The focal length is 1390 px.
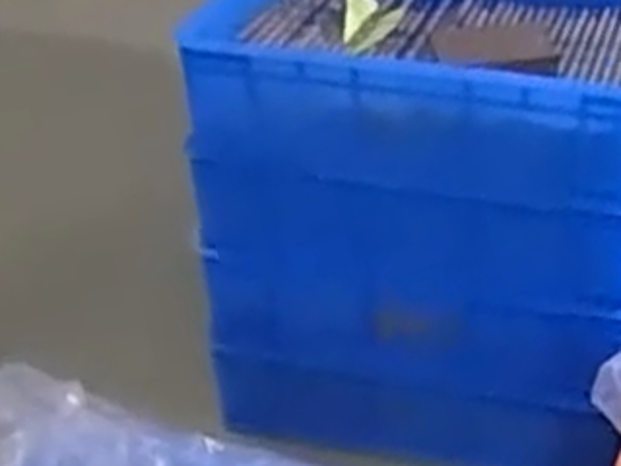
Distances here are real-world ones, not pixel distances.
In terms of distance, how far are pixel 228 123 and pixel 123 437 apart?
39.7cm

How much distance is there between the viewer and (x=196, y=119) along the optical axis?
118.4 centimetres

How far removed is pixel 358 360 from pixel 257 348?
0.101 meters

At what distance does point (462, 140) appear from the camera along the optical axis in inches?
43.19

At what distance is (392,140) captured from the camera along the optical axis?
112.8cm

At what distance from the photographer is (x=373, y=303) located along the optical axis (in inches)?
47.82

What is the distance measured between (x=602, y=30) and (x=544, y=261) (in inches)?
8.52

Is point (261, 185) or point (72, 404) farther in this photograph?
point (261, 185)

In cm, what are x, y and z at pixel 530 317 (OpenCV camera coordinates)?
(18.6, 7.1, 115.8)

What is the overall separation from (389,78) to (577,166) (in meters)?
0.164

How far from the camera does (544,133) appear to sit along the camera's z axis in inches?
41.83

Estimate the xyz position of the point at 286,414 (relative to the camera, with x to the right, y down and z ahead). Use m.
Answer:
(-0.022, 0.169, 1.300)

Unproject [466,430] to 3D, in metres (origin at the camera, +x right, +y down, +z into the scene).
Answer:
(0.141, 0.178, 1.241)

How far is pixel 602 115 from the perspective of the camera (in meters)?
1.034

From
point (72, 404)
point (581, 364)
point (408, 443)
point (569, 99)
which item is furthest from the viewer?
point (408, 443)

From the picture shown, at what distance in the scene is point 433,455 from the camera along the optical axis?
4.178 feet

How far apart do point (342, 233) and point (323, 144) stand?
8.4 centimetres

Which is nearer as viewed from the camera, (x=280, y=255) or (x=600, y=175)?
(x=600, y=175)

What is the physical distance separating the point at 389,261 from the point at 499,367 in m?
0.134

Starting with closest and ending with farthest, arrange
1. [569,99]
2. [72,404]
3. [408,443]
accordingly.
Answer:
[72,404] → [569,99] → [408,443]

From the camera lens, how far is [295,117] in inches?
45.39

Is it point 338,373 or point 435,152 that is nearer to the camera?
point 435,152

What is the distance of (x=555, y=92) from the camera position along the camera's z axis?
3.418ft
